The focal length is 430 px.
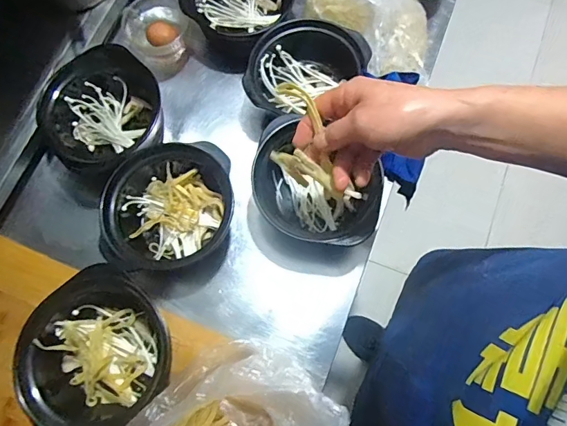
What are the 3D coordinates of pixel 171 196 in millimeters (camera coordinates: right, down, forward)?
(-155, -23, 594)

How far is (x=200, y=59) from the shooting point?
2.314ft

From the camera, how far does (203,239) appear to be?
1.967ft

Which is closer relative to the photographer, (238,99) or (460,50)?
(238,99)

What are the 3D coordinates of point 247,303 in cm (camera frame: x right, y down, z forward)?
(-5.0, 12.6, 59.3)

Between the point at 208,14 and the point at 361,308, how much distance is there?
37.82 inches

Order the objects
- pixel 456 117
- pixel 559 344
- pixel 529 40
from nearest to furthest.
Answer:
pixel 559 344, pixel 456 117, pixel 529 40

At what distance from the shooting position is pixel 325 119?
1.440 feet

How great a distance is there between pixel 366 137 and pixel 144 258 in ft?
1.067

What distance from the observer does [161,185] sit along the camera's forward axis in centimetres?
61.0

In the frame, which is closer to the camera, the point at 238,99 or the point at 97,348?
the point at 97,348

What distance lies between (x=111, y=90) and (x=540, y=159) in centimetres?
59.0

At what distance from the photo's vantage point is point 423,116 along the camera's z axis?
0.370m

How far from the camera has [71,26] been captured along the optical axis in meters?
0.685

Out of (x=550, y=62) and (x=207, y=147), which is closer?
(x=207, y=147)

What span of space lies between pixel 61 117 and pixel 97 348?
0.341 metres

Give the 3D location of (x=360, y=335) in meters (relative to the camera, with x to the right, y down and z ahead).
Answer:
(0.235, 0.374, 1.302)

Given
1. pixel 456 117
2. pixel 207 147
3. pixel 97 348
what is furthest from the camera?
pixel 207 147

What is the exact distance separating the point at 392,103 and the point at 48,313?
46.4 centimetres

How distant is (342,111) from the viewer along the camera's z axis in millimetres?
416

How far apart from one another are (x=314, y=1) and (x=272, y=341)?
1.623 ft

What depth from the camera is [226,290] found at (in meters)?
0.595

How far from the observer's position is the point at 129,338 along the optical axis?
1.755 ft
